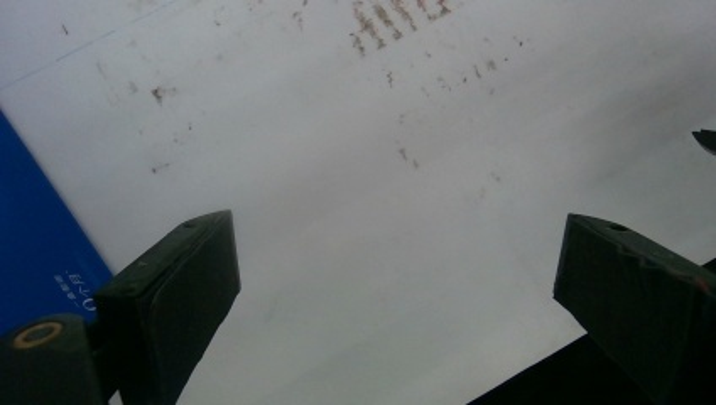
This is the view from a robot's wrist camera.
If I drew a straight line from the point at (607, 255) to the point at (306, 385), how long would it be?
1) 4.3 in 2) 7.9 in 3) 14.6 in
2)

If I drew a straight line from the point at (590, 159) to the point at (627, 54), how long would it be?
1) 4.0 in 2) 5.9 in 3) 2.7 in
3)

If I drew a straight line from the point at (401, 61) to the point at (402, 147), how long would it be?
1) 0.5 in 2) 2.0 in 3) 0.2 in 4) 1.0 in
2)

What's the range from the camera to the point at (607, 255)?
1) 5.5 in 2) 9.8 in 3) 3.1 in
3)

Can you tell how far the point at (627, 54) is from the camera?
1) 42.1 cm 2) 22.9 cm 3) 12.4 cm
2)

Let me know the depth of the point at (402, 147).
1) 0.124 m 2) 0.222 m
2)

